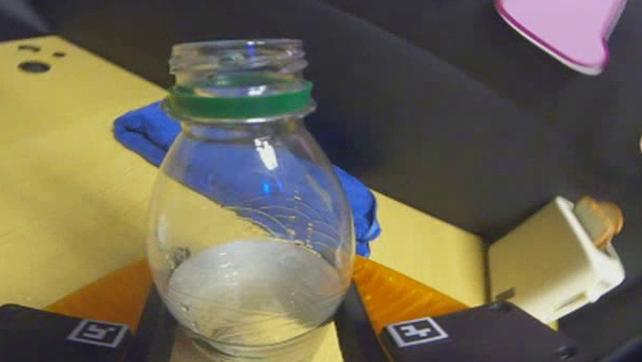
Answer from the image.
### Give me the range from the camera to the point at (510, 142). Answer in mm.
It's roughly 354 mm from the lens.

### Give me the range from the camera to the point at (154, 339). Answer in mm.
It's roughly 75 mm from the lens.

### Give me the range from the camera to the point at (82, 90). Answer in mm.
It's roughly 339 mm from the lens.

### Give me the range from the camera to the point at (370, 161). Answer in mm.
It's roughly 448 mm from the lens.

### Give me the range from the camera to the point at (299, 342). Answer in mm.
It's roughly 103 mm from the lens.

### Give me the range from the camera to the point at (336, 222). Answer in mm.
It's roughly 98 mm from the lens.

